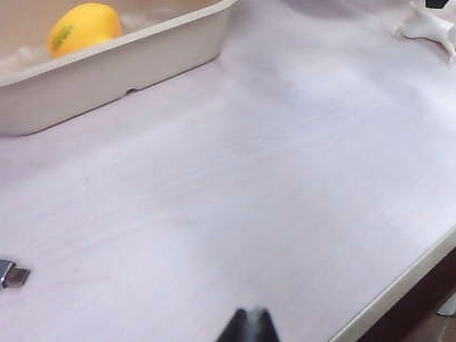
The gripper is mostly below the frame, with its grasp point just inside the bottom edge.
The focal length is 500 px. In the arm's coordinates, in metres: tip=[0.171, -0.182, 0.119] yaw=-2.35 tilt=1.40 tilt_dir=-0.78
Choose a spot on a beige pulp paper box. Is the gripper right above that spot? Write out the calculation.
Beige pulp paper box: at (152, 47)
Going straight down, the gripper lands: below the picture
Error right in the picture ≈ -0.077 m
Error up in the picture ≈ 0.199 m
Picture right, in the arm's axes = (cos(yaw), sin(yaw)) = (cos(-2.35), sin(-2.35)) = (-0.703, -0.711)
Picture up, in the arm's axes = (-sin(yaw), cos(yaw)) = (0.711, -0.703)
Move = error right × picture right + error up × picture up = -0.077 × (-0.703, -0.711) + 0.199 × (0.711, -0.703) = (0.196, -0.085) m
New position = tip + move = (0.171, -0.182) + (0.196, -0.085) = (0.367, -0.267) m
Distance to move = √(0.196² + (-0.085)²) = 0.214 m
Lined up (within 0.02 m)? 0.214 ≥ 0.02, so no
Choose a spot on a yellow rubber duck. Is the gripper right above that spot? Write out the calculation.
Yellow rubber duck: at (83, 28)
Going straight down, the gripper lands: below the picture
Error right in the picture ≈ -0.122 m
Error up in the picture ≈ 0.217 m
Picture right, in the arm's axes = (cos(yaw), sin(yaw)) = (cos(-2.35), sin(-2.35)) = (-0.703, -0.711)
Picture up, in the arm's axes = (-sin(yaw), cos(yaw)) = (0.711, -0.703)
Move = error right × picture right + error up × picture up = -0.122 × (-0.703, -0.711) + 0.217 × (0.711, -0.703) = (0.240, -0.066) m
New position = tip + move = (0.171, -0.182) + (0.240, -0.066) = (0.411, -0.248) m
Distance to move = √(0.240² + (-0.066)²) = 0.249 m
Lined up (within 0.02 m)? 0.249 ≥ 0.02, so no
